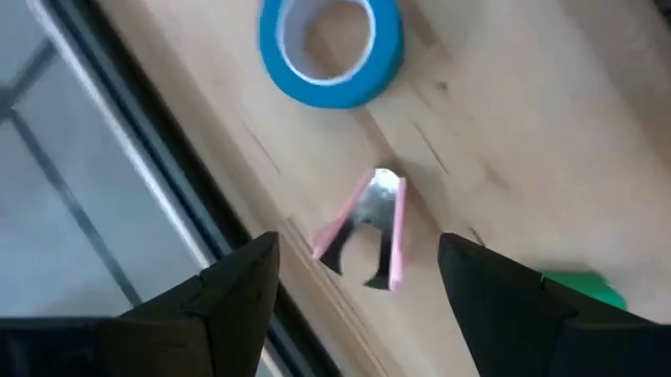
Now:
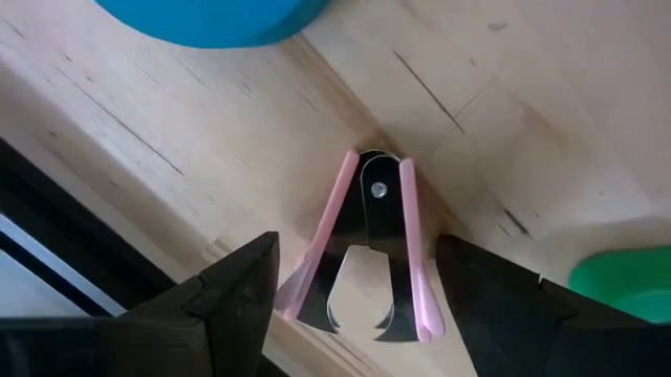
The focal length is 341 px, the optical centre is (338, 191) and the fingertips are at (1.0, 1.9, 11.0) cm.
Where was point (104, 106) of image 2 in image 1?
[248, 128]
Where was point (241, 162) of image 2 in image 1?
[314, 170]
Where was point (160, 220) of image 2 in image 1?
[258, 198]
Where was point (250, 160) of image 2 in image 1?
[319, 169]
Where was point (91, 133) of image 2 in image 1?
[236, 141]
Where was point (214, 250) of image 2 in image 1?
[285, 225]
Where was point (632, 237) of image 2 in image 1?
[552, 261]
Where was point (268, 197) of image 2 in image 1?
[325, 193]
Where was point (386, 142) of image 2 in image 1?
[395, 166]
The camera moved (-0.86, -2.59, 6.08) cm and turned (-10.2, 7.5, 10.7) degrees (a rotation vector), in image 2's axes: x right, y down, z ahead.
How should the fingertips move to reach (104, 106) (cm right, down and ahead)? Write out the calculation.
Match in image 1: (248, 128)
Lens distortion: small
With the camera's turn undone = (248, 128) rotated by (10.2, -7.5, -10.7) degrees = (175, 82)
Disparity in x = 175 - 104 = 71 px
Pixels from centre = 175 - 338 = -163 px
Depth = (focal length × move right - pixels from centre × move ahead) / disparity = (341 × (-0.86) - (-163) × 6.08) / 71 = (-293.26 - (-991.04)) / 71 = 697.78 / 71 = 9.8 cm
Right of the camera = (x - centre x) × depth / focal length = (104 - 338) × 9.8 / 341 = -6.7 cm
Down from the camera = (y - centre y) × depth / focal length = (106 - 191) × 9.8 / 341 = -2.4 cm
From the fingertips = (right, down, depth) - fingertips = (-6.7, -2.4, 9.8) - (1.0, 1.9, 11.0) = (-7.7, -4.3, -1.2) cm
If I closed now, would that point be between the fingertips? no
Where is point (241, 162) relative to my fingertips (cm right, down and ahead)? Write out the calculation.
Match in image 1: (314, 170)
Lens distortion: small
With the camera's turn undone = (314, 170) rotated by (10.2, -7.5, -10.7) degrees = (258, 116)
Disparity in y = 116 - 162 = -46 px
Pixels from centre = 116 - 191 = -75 px
Depth = (focal length × move down - pixels from centre × move ahead) / disparity = (341 × (-2.59) - (-75) × 6.08) / (-46) = (-883.19 - (-456)) / (-46) = -427.19 / (-46) = 9.3 cm
Right of the camera = (x - centre x) × depth / focal length = (241 - 338) × 9.3 / 341 = -2.6 cm
Down from the camera = (y - centre y) × depth / focal length = (162 - 191) × 9.3 / 341 = -0.8 cm
From the fingertips = (right, down, depth) - fingertips = (-2.6, -0.8, 9.3) - (1.0, 1.9, 11.0) = (-3.6, -2.7, -1.7) cm
If I closed now, would that point be between the fingertips? no
